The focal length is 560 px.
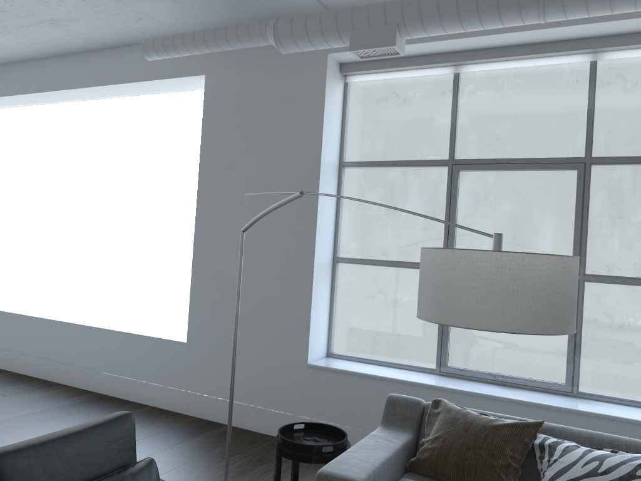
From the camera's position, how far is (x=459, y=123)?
18344 millimetres

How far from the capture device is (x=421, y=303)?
5.10ft

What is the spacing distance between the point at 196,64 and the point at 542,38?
2772 millimetres

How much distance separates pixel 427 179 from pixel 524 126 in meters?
4.14

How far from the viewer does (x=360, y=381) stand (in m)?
3.96

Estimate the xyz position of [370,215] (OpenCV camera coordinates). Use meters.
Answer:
(1.50, -0.75, 16.49)

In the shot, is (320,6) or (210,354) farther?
(210,354)

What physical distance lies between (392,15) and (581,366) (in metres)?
17.2

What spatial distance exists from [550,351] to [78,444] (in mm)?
17998

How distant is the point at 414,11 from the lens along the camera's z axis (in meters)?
3.16

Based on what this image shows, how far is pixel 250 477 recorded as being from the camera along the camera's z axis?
3.46 metres

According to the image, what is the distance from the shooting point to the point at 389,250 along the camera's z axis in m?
16.8

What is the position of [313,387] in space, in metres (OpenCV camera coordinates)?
(-0.05, 1.10, 4.13)

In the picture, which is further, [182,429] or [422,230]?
[422,230]

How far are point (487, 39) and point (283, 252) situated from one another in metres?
2.10

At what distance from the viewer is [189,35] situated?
396 cm

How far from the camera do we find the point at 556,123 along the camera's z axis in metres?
18.9

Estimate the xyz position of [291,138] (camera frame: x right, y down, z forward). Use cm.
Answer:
(-23, -80, 432)

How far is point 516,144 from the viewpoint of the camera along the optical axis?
18.7 metres

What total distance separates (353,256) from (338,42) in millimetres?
12915

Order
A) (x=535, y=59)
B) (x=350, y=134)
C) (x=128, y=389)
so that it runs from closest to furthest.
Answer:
(x=535, y=59)
(x=128, y=389)
(x=350, y=134)

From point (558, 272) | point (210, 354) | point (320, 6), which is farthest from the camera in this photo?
point (210, 354)

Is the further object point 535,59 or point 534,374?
point 534,374
